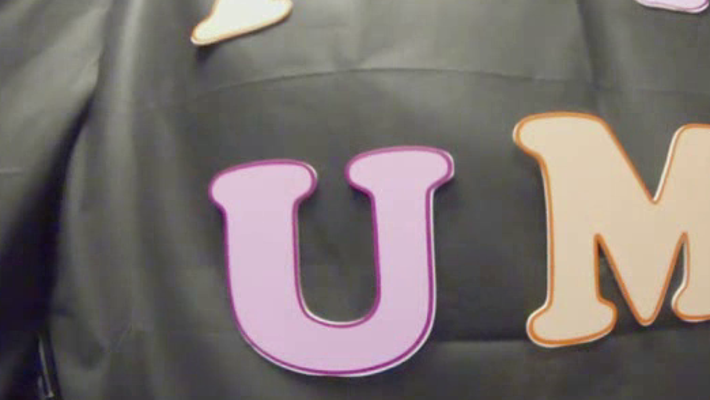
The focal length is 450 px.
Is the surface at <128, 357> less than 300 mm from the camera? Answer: No.
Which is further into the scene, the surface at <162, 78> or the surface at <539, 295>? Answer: The farther one is the surface at <162, 78>.
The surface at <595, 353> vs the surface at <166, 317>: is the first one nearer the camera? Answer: Yes.
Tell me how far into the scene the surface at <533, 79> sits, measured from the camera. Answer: Depth: 530 mm.
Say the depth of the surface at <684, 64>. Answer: Approximately 500 mm.
